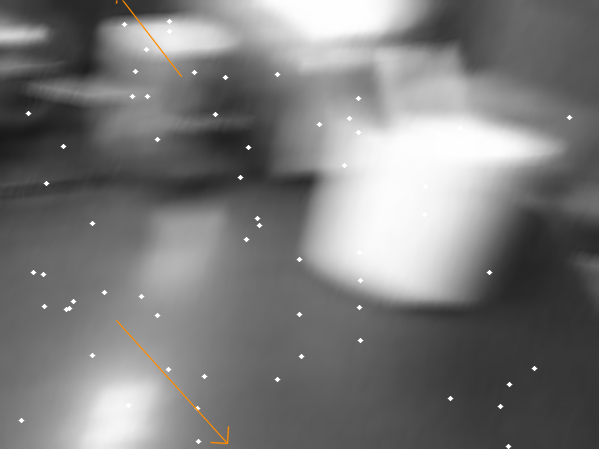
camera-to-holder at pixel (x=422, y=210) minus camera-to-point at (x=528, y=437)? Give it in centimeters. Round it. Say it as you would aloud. Six centimetres.
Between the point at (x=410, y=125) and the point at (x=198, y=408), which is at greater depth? The point at (x=410, y=125).
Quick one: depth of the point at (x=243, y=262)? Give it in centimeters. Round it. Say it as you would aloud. Forty-three centimetres.
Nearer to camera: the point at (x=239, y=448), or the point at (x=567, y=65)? The point at (x=239, y=448).
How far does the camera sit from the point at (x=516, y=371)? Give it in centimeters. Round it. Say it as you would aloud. Forty centimetres.
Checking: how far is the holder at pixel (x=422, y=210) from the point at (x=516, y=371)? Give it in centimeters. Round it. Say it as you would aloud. Ten centimetres.
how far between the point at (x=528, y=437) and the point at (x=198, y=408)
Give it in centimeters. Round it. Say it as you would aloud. Fifteen centimetres.
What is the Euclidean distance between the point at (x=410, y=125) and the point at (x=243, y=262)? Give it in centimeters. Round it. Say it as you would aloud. Twelve centimetres.
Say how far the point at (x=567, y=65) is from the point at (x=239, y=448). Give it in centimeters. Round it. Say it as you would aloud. One hundred fifty centimetres.
